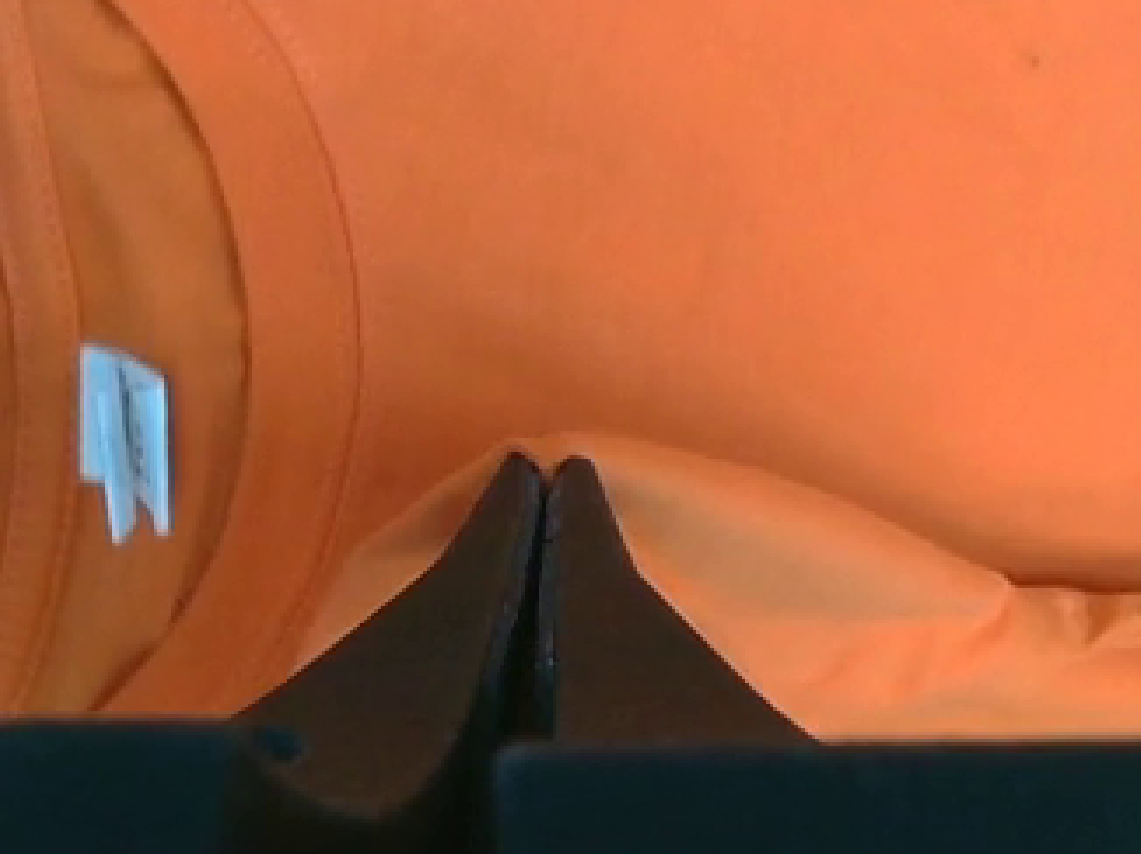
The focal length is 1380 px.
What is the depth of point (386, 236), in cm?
26.1
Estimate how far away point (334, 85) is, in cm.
25.1
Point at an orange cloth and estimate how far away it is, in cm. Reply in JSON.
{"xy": [880, 8], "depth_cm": 29.0}
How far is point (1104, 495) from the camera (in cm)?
34.2
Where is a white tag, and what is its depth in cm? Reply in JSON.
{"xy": [124, 397], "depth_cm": 24.4}
